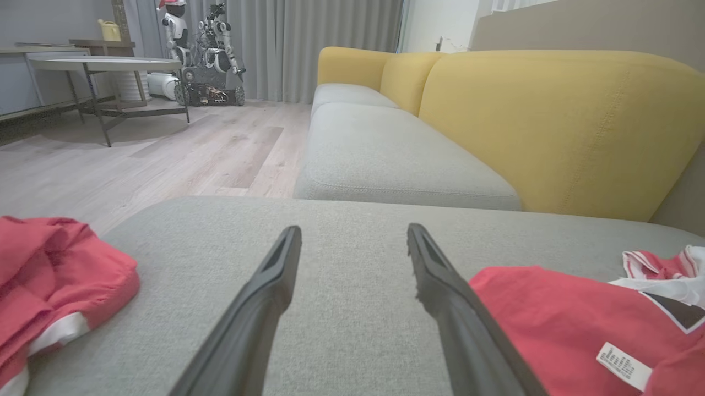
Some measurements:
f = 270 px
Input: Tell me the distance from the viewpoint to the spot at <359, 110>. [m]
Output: 1.28 metres
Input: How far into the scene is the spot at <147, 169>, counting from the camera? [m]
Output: 1.33 metres
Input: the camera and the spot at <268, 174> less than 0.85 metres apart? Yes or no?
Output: no
